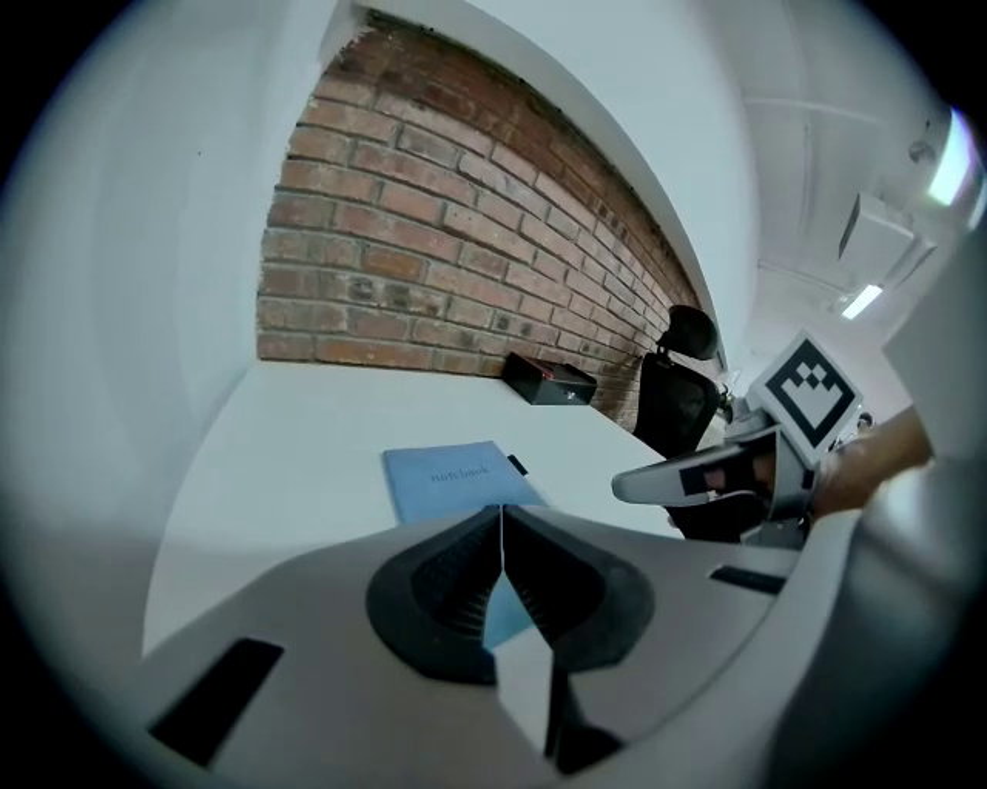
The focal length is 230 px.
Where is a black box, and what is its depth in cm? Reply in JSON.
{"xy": [540, 382], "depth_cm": 51.9}
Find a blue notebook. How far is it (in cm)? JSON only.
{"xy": [437, 481], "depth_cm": 23.3}
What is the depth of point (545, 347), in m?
0.68
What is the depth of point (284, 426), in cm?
22.3
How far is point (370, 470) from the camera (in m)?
0.22
